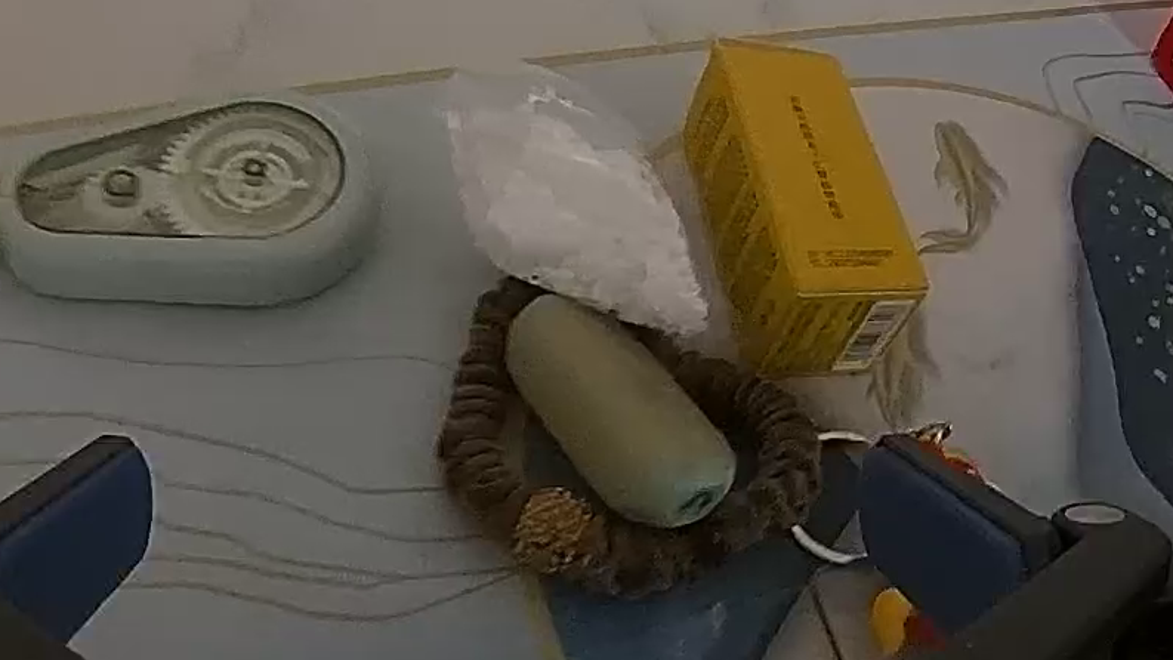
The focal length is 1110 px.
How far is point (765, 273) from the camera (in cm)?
22.0
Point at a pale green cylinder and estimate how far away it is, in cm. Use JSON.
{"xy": [619, 412], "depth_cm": 19.3}
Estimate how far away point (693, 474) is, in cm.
18.4
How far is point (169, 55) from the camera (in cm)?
26.8
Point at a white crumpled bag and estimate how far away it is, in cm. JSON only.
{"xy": [571, 196], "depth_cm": 21.6}
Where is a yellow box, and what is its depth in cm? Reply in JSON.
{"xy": [800, 203], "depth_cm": 22.0}
